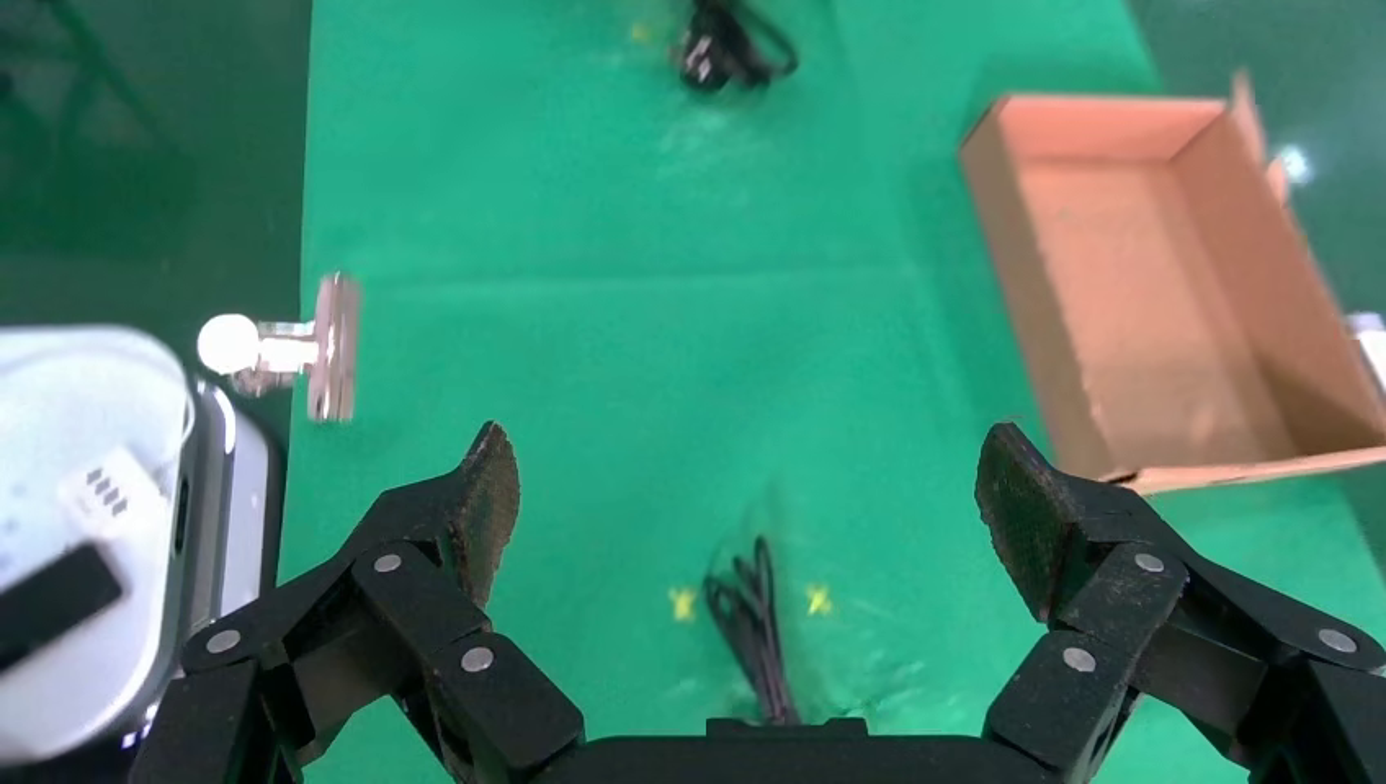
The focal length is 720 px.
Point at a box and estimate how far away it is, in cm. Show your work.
Pixel: (1020, 294)
Endpoints: (1016, 334), (1306, 244)
Size in the image = sqrt((1306 - 1016)^2 + (334 - 244)^2) = 304 px
True size: about 19.1 cm
Distance = focal length * true size / size in the image = 720 * 19.1 / 304 = 45.2 cm
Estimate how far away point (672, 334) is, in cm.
38.1
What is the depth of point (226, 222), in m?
1.132
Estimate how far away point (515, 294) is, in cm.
36.9
